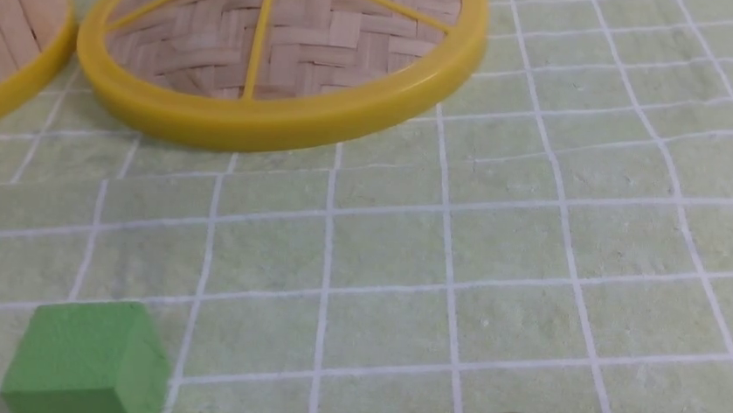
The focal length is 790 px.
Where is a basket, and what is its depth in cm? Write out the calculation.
Location: (280, 45)
Opposite edges: (78, 46), (484, 46)
Size in pixels = 484 − 78 = 406 px
Physical size ≈ 21.4 cm
Distance = focal length × physical size / size in pixels = 790 × 21.4 / 406 = 41.6 cm
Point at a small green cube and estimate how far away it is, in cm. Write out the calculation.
Location: (86, 381)
Opposite edges: (2, 382), (167, 377)
Size in pixels = √((167 − 2)² + (382 − 377)²) = 165 px
Physical size ≈ 5.0 cm
Distance = focal length × physical size / size in pixels = 790 × 5.0 / 165 = 23.9 cm
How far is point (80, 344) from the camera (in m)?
0.241
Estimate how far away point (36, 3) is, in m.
0.414
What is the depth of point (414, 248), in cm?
31.7
